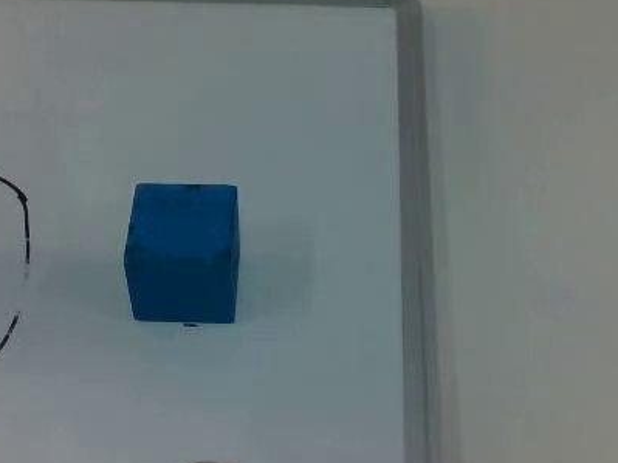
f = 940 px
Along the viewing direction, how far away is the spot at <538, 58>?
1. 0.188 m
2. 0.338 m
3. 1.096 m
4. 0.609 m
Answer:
4
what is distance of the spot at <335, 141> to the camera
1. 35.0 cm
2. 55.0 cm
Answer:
2
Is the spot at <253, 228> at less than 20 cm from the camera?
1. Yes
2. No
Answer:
2
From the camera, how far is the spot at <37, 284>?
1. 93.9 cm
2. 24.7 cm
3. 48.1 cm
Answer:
3
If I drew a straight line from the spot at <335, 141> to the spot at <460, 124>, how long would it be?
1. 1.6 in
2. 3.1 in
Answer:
2
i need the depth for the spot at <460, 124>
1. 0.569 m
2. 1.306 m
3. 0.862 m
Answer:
1
